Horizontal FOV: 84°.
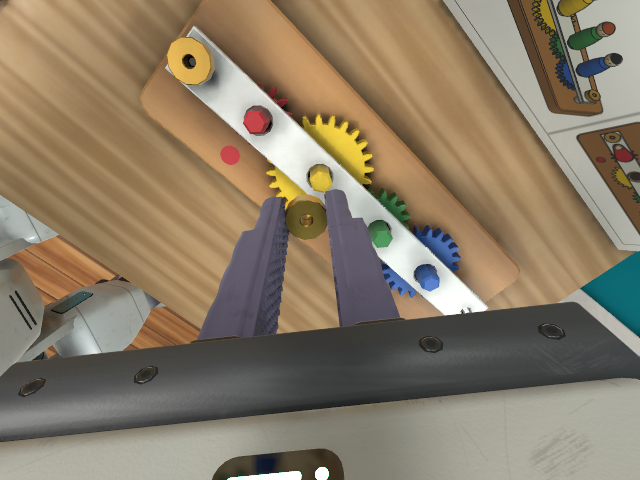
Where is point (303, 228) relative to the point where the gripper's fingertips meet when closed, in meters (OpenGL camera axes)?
(-0.001, -0.010, 0.006)

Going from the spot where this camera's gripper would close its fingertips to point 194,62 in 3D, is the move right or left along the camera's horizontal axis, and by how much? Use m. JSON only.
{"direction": "left", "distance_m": 0.065}

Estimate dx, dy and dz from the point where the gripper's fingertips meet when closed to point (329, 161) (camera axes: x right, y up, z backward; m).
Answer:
(0.014, 0.037, -0.031)

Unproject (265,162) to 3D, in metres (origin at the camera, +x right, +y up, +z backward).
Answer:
(-0.040, 0.057, -0.261)

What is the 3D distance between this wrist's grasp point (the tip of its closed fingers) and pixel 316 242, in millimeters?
85

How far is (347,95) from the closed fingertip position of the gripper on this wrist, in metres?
0.09

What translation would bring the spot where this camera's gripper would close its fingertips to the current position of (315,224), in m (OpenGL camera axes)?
(0.005, -0.007, 0.007)

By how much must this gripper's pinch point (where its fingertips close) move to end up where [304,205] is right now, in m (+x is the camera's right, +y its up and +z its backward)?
(-0.001, 0.003, 0.012)

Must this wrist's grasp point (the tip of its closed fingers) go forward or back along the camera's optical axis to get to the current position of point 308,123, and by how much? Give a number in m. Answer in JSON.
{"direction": "forward", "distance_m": 0.031}

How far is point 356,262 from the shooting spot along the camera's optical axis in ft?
0.41

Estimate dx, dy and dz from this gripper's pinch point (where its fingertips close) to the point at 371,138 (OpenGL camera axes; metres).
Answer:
(0.045, 0.057, -0.047)

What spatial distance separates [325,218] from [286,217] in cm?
2.2

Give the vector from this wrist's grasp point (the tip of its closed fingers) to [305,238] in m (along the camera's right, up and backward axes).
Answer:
(0.000, -0.015, 0.004)

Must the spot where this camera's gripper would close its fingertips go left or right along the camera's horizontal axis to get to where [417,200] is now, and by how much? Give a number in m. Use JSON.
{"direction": "right", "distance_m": 0.084}

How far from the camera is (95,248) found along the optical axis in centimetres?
31.7

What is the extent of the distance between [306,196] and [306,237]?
0.02 metres

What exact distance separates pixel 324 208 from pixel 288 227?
2.3cm

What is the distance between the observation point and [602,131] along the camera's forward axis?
0.784 feet

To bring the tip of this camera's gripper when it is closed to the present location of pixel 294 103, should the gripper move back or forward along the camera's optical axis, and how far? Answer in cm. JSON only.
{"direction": "forward", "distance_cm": 3.6}

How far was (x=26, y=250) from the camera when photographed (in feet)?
4.17
